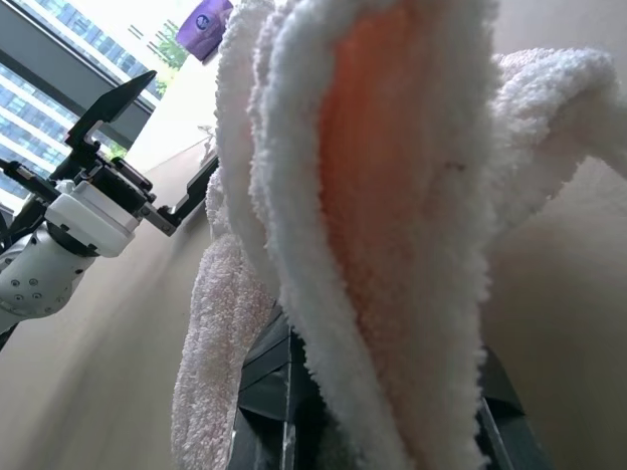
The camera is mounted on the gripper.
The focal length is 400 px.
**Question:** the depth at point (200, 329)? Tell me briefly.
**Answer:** Along the camera's viewing axis, point (200, 329) is 111 mm out.

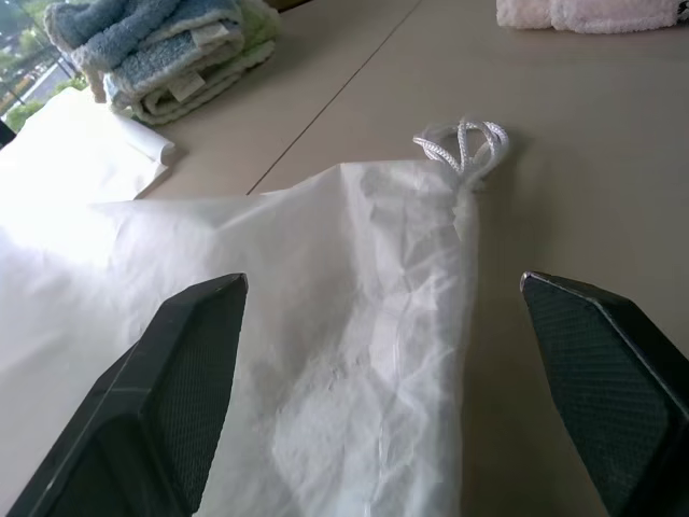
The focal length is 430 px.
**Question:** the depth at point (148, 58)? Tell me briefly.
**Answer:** Along the camera's viewing axis, point (148, 58) is 301 mm out.

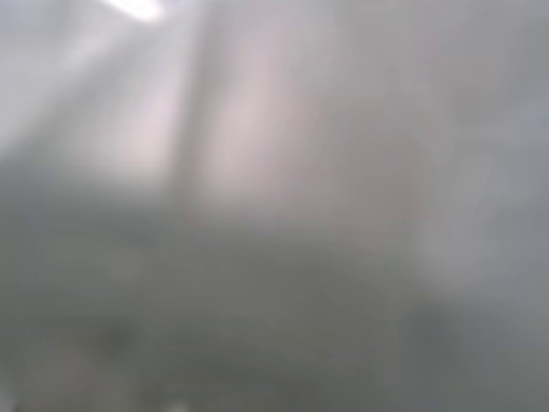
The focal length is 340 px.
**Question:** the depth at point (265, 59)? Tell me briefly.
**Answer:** Along the camera's viewing axis, point (265, 59) is 122 mm out.

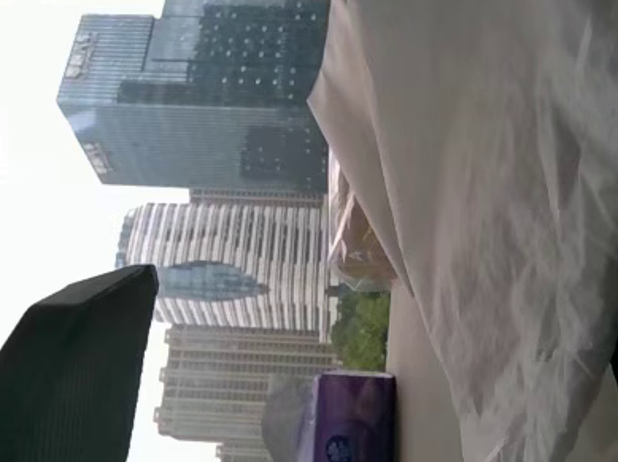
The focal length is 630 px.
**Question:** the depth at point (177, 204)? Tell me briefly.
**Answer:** Along the camera's viewing axis, point (177, 204) is 1132 mm out.

